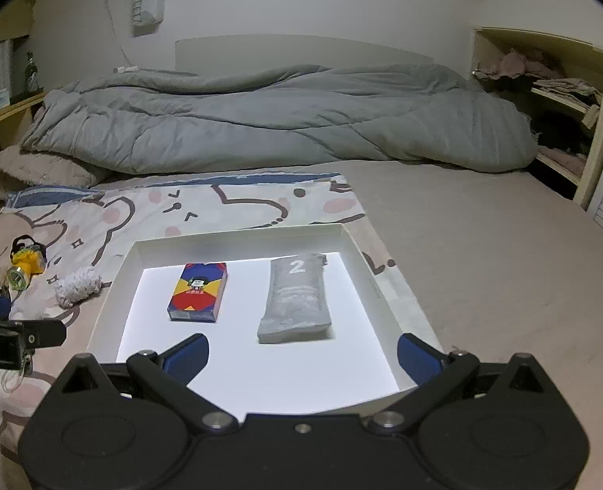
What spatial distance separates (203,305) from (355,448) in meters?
0.308

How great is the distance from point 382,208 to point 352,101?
42.5 cm

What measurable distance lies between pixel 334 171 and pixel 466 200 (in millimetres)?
353

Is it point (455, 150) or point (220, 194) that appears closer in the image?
point (220, 194)

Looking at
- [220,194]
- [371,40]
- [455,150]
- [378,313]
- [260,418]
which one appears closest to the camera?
[260,418]

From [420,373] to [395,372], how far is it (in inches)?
7.65

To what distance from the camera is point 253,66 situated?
3.468ft

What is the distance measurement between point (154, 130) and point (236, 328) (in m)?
0.675

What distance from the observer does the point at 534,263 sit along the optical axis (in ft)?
1.485

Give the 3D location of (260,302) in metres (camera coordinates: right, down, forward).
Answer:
(-0.051, 0.071, 0.359)

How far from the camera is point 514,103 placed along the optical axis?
0.919 metres

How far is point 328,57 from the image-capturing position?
1.068 metres

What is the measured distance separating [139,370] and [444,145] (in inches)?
37.11

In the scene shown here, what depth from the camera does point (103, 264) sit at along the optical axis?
40.9 centimetres

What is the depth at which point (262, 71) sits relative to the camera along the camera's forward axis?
3.134 feet

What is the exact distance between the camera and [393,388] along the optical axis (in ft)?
0.861

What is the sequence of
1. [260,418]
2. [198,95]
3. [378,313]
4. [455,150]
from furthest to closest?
[198,95], [455,150], [378,313], [260,418]

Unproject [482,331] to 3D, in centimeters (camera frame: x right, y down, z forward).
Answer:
(24.8, 11.5, 33.1)

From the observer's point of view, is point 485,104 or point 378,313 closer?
point 378,313

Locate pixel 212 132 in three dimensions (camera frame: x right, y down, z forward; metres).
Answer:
(-0.241, -0.309, 0.729)

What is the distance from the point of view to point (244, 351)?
0.297 meters

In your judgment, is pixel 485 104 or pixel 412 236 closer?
pixel 412 236

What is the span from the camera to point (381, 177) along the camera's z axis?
2.395 feet
